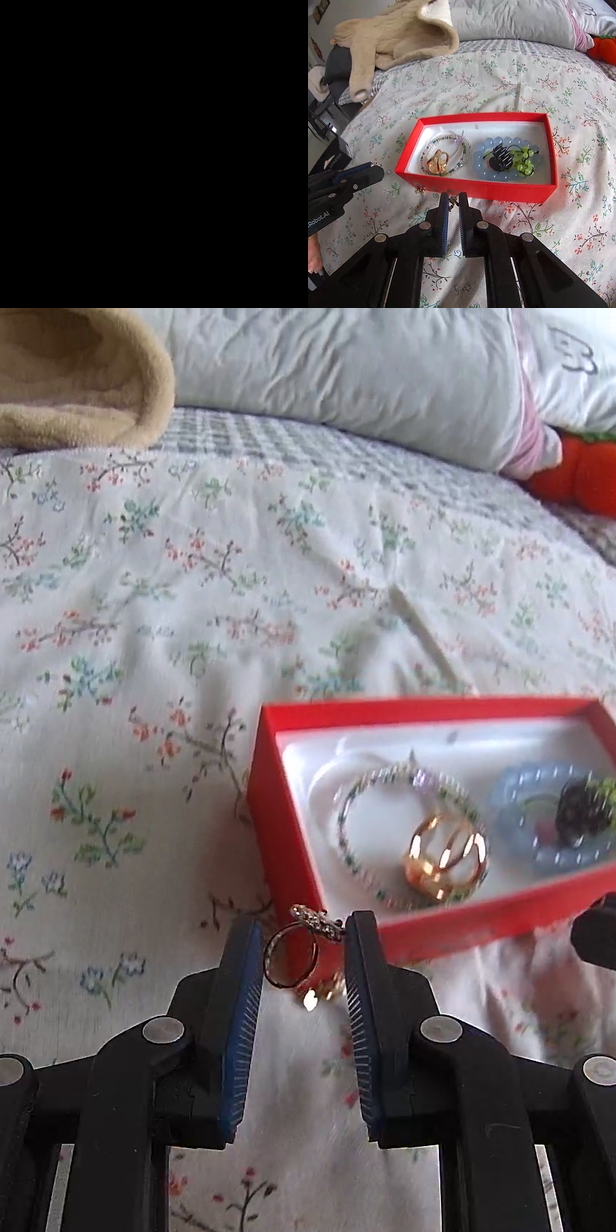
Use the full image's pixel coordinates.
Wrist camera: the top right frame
The black clip near <500, 158> sits 13.7 cm from the camera.
Pixel <464, 176> sits 16.2 cm from the camera.
Pixel <359, 133> sits 35.3 cm from the camera.
Pixel <524, 116> sits 16.5 cm from the camera.
Pixel <415, 145> sits 20.1 cm from the camera.
Pixel <529, 238> sits 6.0 cm from the camera.
